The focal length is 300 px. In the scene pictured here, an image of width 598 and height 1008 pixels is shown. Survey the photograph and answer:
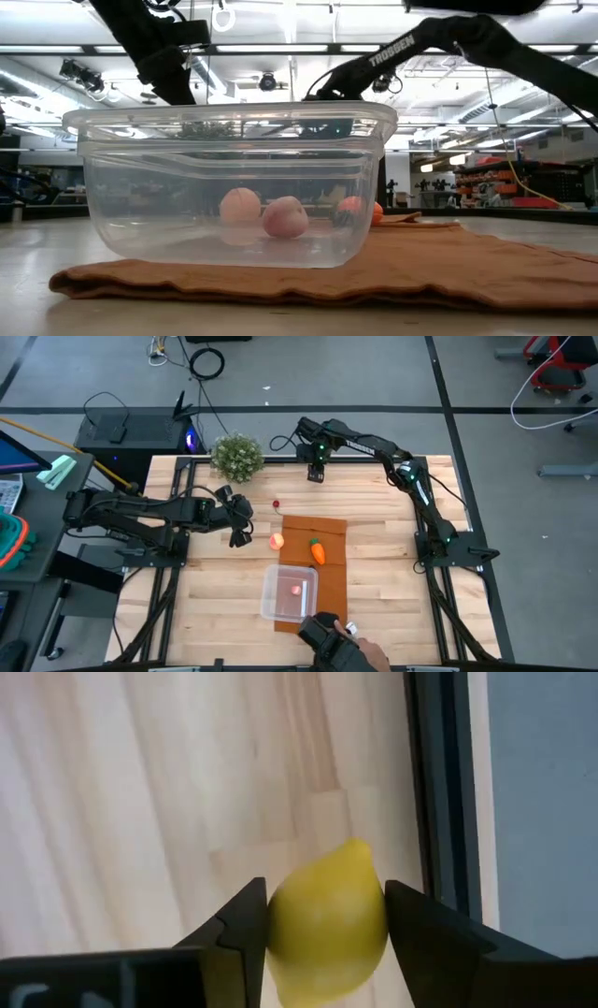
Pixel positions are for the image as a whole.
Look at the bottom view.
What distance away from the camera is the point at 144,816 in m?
0.159

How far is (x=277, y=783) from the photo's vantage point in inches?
6.30

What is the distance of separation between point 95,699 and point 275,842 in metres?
0.115

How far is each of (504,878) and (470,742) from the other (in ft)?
0.253

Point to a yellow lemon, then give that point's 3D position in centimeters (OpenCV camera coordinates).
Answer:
(327, 924), at (0.9, 2.5, 9.1)

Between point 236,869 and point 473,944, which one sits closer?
point 473,944

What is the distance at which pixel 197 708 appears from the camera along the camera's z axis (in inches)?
6.03

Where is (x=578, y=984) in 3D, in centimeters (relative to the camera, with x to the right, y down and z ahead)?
(3.9, 2.0, 4.2)

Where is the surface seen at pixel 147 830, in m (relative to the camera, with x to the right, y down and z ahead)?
(-0.079, -0.006, 0.160)

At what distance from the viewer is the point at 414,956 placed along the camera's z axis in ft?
0.278

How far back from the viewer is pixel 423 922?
80 millimetres

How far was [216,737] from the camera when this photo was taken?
156 millimetres

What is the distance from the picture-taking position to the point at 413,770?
16.1cm

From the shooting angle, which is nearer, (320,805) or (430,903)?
(430,903)

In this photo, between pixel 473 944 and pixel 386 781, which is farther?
pixel 386 781

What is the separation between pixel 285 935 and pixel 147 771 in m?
0.118

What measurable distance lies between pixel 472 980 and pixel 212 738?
147 mm

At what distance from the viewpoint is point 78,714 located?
5.95 inches
